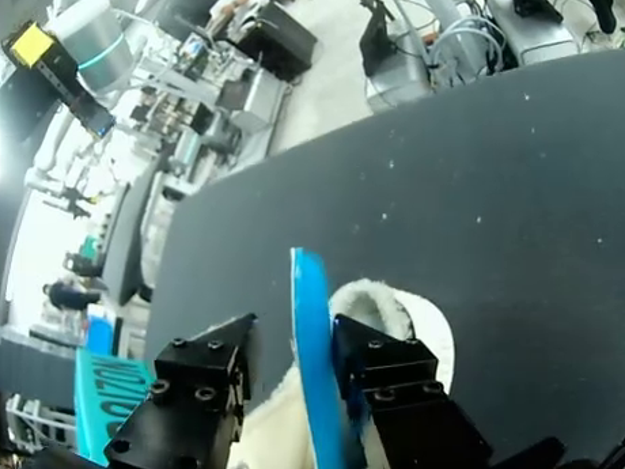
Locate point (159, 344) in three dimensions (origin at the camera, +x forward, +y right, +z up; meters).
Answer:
(0.461, -0.284, -0.214)

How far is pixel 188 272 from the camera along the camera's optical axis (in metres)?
0.45

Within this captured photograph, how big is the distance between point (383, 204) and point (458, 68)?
0.94 meters

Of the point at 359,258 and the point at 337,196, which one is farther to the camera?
the point at 337,196

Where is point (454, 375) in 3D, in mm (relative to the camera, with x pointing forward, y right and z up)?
(142, 85, -85)

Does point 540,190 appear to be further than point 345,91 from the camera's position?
No

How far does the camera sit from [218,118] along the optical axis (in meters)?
2.10

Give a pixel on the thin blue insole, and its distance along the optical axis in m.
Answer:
[315, 427], 0.091 m

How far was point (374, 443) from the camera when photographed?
0.06m

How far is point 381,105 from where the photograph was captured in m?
0.92

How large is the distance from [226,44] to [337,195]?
245.0 centimetres

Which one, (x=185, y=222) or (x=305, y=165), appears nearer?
(x=305, y=165)

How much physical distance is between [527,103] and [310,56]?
2.19 meters

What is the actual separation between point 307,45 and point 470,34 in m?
1.58

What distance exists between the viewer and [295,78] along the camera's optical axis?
2.00 meters

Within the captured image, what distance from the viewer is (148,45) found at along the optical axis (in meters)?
1.37

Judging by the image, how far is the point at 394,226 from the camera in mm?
207

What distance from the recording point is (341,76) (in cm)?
159.1
